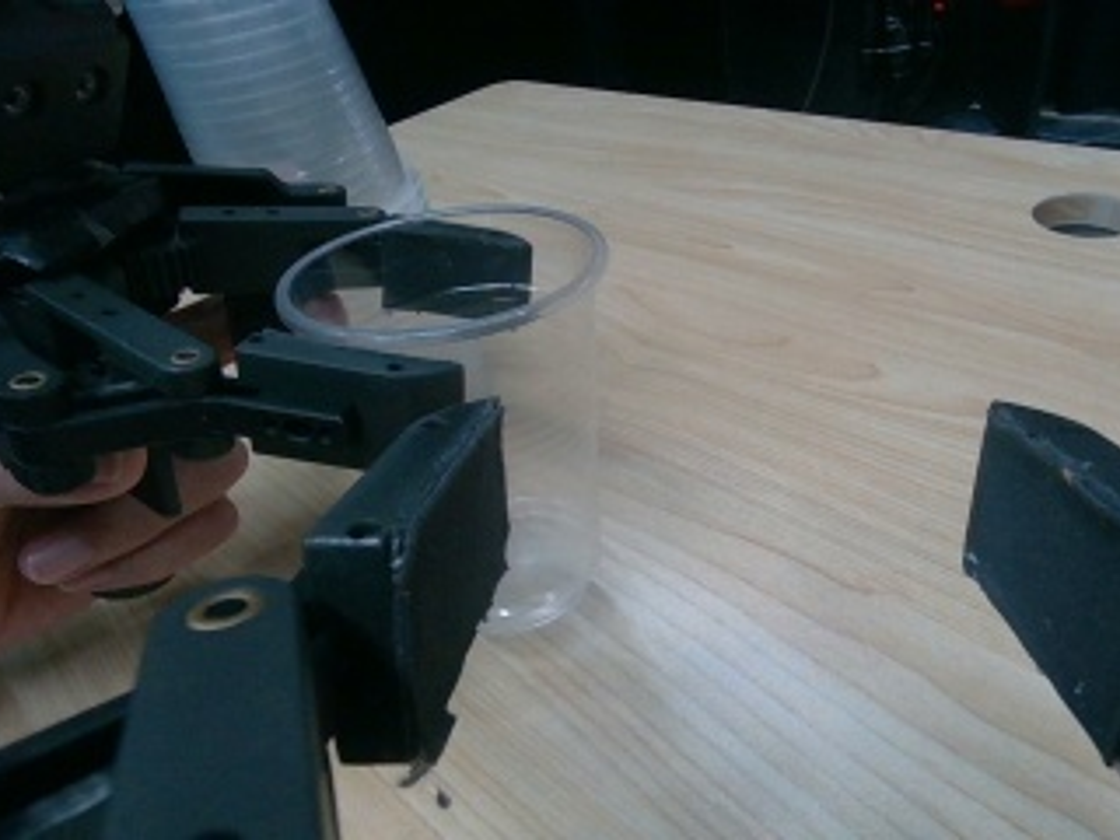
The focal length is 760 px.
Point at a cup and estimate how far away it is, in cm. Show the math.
Pixel: (271, 103)
Edges: (192, 147), (354, 64)
Apparent size = sqrt((354 - 192)^2 + (147 - 64)^2) = 182 px
Physical size ≈ 5.5 cm
Distance = focal length * physical size / apparent size = 760 * 5.5 / 182 = 23.0 cm
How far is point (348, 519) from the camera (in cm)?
7.1
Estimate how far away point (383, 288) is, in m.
0.19
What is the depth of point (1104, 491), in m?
0.07
